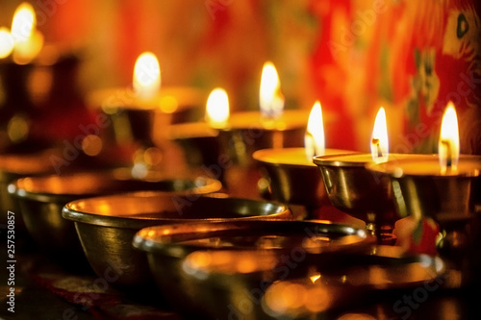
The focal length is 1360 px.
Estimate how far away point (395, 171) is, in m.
0.513
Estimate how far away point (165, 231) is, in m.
0.545
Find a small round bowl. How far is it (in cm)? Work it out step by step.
Position in the image: (239, 244)
Opposite edges: (150, 269), (369, 236)
Size in pixels = √((369 − 150)² + (269 − 236)²) = 221 px
True size ≈ 8.4 cm
Distance from the camera = focal length × true size / size in pixels = 1360 × 8.4 / 221 = 51.7 cm
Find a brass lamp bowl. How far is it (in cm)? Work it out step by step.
Position in the image: (299, 282)
Opposite edges: (159, 262), (443, 272)
Size in pixels = √((443 − 159)² + (272 − 262)²) = 284 px
True size ≈ 10.3 cm
Distance from the camera = focal length × true size / size in pixels = 1360 × 10.3 / 284 = 49.3 cm
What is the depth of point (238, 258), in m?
0.509
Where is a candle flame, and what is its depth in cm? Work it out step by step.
Position in the image: (448, 140)
Opposite edges: (444, 172), (450, 102)
Size in pixels = √((450 − 444)² + (172 − 102)²) = 70 px
True size ≈ 2.7 cm
Distance from the camera = focal length × true size / size in pixels = 1360 × 2.7 / 70 = 52.5 cm
